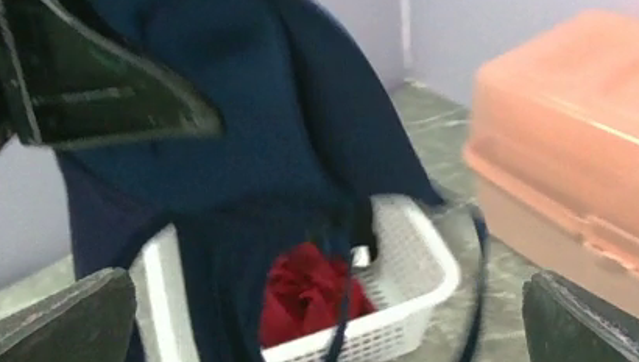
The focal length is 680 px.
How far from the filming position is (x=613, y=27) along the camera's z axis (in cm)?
67.5

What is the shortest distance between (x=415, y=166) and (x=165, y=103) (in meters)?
0.11

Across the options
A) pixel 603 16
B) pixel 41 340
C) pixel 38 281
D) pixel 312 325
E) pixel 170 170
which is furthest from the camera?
pixel 38 281

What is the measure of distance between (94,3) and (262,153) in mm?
90

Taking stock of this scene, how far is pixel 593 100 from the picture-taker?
0.58 metres

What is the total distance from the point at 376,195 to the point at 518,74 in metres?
0.39

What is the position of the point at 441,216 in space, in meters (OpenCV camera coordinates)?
(0.147, 0.042, 0.806)

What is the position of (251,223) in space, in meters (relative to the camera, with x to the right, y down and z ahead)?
(-0.032, 0.020, 0.322)

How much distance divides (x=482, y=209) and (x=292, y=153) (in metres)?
0.50

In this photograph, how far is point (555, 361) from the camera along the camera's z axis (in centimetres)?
12.2

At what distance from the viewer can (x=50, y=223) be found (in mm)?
861

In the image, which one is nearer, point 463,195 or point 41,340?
point 41,340

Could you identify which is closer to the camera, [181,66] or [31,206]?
[181,66]

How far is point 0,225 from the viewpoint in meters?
0.82

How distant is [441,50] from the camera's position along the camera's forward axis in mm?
1014

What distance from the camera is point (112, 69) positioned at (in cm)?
28.2

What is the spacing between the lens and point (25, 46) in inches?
10.78

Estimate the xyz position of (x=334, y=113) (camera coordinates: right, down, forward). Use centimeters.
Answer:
(0.6, -2.8, 28.0)

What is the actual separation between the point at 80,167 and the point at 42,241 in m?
0.60

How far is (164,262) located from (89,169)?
1.149 ft

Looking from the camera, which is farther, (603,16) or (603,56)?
(603,16)

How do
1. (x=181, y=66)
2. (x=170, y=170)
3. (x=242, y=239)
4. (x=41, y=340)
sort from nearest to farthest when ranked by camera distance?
(x=41, y=340), (x=181, y=66), (x=170, y=170), (x=242, y=239)

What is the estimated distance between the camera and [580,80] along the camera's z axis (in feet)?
1.99
